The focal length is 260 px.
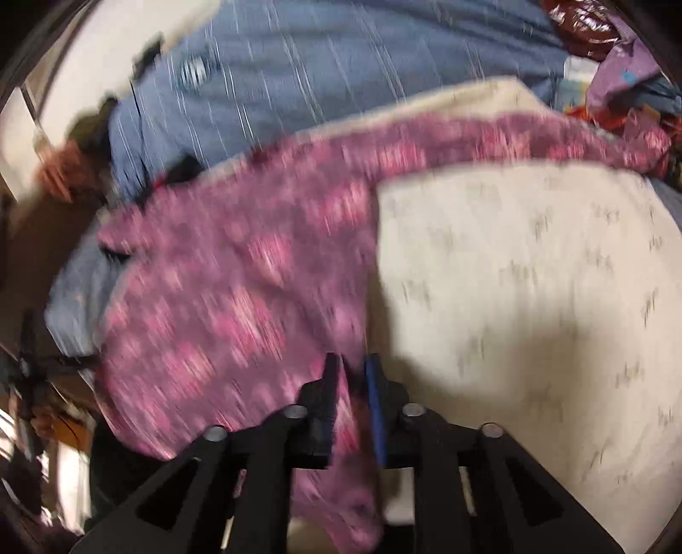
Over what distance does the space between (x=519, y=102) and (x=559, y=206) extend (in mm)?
303

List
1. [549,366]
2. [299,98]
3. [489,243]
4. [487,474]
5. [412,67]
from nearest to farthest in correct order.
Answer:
[487,474] < [549,366] < [489,243] < [412,67] < [299,98]

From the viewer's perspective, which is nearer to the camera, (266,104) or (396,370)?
(396,370)

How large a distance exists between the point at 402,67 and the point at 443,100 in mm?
95

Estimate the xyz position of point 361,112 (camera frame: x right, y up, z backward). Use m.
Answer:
(0.031, 0.326, -0.407)

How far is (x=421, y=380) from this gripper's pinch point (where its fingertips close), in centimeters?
4.8

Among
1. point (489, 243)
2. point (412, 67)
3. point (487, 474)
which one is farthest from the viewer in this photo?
point (412, 67)

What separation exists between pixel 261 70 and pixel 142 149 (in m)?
0.42

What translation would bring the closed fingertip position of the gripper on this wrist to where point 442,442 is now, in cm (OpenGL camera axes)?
(2.9, -1.0, 6.2)

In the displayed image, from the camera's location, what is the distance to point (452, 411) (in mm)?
127

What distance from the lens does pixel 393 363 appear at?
0.15 metres

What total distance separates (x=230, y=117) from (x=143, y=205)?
341mm

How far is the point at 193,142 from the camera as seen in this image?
1.572ft

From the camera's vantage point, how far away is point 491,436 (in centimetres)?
6.6

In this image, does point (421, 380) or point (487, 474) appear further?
point (421, 380)

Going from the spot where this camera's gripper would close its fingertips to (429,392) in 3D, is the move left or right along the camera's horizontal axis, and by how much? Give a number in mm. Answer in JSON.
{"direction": "right", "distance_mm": 47}

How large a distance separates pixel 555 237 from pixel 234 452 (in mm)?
225

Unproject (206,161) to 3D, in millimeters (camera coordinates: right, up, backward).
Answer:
(-323, 299, -503)

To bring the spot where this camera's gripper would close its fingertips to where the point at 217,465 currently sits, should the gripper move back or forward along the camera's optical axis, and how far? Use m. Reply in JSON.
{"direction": "back", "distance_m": 0.073}

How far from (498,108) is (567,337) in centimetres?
39.8

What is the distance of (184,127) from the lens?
0.46 meters

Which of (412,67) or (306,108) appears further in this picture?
(306,108)

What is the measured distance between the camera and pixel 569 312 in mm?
120

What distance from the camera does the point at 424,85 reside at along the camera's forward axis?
0.35m

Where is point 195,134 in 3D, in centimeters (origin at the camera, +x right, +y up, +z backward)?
(-34.8, 36.3, -46.6)

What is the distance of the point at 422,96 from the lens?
361mm

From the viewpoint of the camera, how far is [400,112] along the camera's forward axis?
371 millimetres
